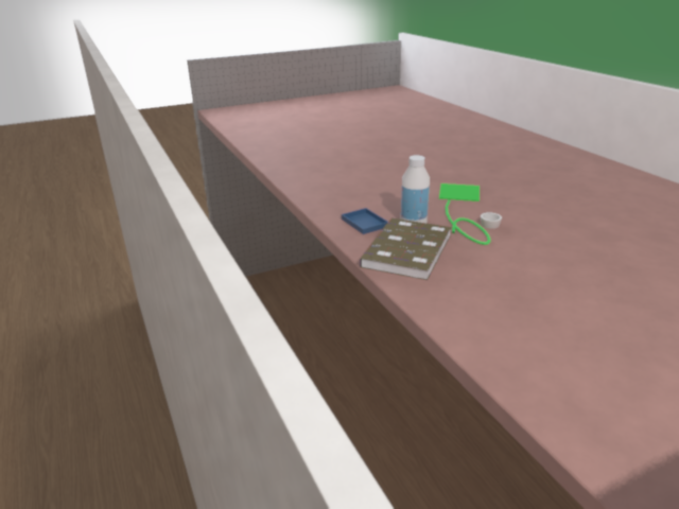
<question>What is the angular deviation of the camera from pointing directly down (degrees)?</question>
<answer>61</answer>
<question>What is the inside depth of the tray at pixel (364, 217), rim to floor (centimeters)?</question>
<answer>1.1</answer>
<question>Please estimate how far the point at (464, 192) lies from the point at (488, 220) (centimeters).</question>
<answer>18.1</answer>
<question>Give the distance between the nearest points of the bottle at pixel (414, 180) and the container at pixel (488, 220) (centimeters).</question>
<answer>10.7</answer>
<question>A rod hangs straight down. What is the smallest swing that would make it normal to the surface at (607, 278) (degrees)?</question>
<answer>0</answer>
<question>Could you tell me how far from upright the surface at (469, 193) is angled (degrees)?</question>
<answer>90</answer>
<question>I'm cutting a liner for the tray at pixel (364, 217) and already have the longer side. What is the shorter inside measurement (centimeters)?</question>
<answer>5.9</answer>
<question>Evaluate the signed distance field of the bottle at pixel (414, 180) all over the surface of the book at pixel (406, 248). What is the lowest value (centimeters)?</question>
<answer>1.2</answer>
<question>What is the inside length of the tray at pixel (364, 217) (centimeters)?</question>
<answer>8.1</answer>
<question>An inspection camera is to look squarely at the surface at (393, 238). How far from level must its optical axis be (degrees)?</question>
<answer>90</answer>
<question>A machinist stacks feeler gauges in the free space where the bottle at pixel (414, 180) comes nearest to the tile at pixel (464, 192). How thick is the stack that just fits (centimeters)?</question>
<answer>10.7</answer>
